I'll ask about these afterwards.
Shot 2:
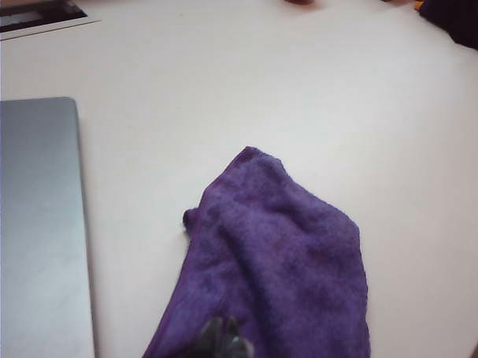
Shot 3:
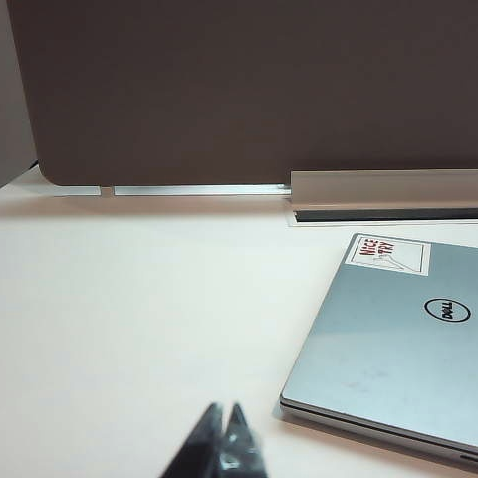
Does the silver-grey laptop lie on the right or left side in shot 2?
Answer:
Left
